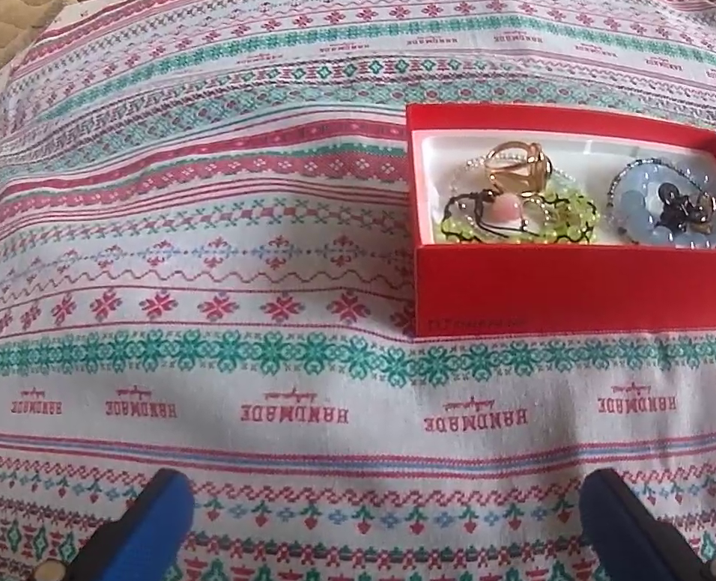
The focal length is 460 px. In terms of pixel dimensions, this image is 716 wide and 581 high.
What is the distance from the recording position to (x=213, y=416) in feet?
0.539

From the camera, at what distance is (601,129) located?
0.195 metres

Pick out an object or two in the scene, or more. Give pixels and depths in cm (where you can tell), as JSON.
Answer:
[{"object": "red open box", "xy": [598, 290], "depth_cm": 15.8}, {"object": "green bead bracelet", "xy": [561, 215]}, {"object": "pale blue bead bracelet", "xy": [636, 207]}]

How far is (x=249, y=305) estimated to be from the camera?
0.193m

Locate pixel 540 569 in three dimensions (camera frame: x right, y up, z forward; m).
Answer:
(0.063, -0.095, 0.129)

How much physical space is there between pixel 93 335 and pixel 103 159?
6.80 inches

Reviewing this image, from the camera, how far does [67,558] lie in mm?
136

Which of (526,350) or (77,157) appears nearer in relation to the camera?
(526,350)

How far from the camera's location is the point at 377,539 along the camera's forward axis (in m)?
0.140

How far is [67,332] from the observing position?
185 millimetres

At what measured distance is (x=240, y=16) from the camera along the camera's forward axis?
366mm

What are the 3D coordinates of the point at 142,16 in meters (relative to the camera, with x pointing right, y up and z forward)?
(-0.228, 0.296, 0.386)

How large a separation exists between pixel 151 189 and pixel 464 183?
17.6cm

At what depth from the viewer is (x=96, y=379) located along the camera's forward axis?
0.177 meters

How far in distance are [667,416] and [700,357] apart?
1.44 inches

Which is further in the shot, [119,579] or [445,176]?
[445,176]

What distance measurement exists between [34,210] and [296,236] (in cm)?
19.2

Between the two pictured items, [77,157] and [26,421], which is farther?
[77,157]
